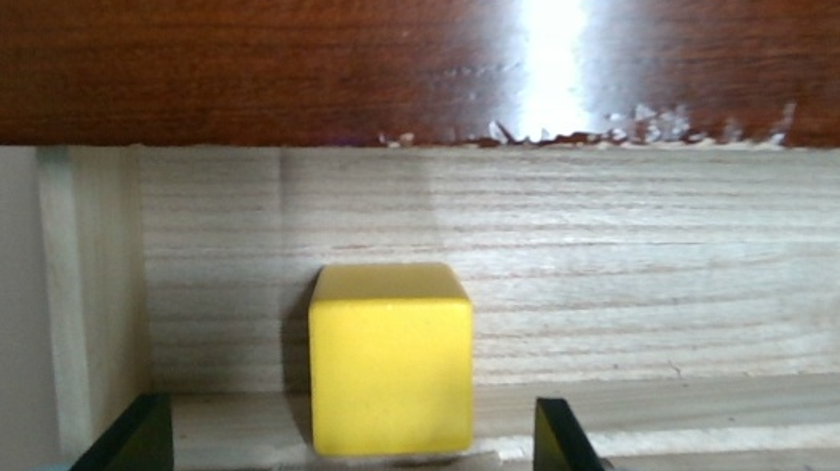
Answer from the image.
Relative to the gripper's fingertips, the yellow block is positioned 8 millimeters right, 17 millimeters up and 19 millimeters forward.
